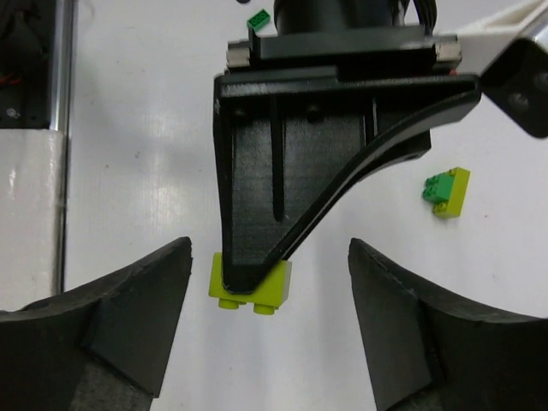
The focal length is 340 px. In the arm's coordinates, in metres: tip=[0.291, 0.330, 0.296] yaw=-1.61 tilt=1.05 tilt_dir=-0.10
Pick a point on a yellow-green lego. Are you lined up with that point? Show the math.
Yellow-green lego: at (449, 209)
Spot straight below the gripper: (268, 245)
Gap right in the picture ≈ 0.243 m
Gap up in the picture ≈ 0.060 m
Picture right, in the arm's axes = (cos(yaw), sin(yaw)) = (cos(-1.61), sin(-1.61)) = (-0.039, -0.999)
Picture up, in the arm's axes = (-sin(yaw), cos(yaw)) = (0.999, -0.039)
Move = gap right × picture right + gap up × picture up = 0.243 × (-0.039, -0.999) + 0.060 × (0.999, -0.039) = (0.050, -0.245) m
Target = tip + move = (0.291, 0.330) + (0.050, -0.245) = (0.341, 0.085) m
Distance to move = √(0.050² + (-0.245)²) = 0.250 m
Lined up (within 0.02 m)? 0.250 ≥ 0.02, so no
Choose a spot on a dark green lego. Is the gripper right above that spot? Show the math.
Dark green lego: at (259, 20)
Spot straight below the gripper: (268, 245)
Gap right in the picture ≈ -0.001 m
Gap up in the picture ≈ 0.327 m
Picture right, in the arm's axes = (cos(yaw), sin(yaw)) = (cos(-1.61), sin(-1.61)) = (-0.039, -0.999)
Picture up, in the arm's axes = (-sin(yaw), cos(yaw)) = (0.999, -0.039)
Move = gap right × picture right + gap up × picture up = -0.001 × (-0.039, -0.999) + 0.327 × (0.999, -0.039) = (0.327, -0.012) m
Target = tip + move = (0.291, 0.330) + (0.327, -0.012) = (0.618, 0.318) m
Distance to move = √(0.327² + (-0.012)²) = 0.327 m
Lined up (within 0.02 m)? 0.327 ≥ 0.02, so no
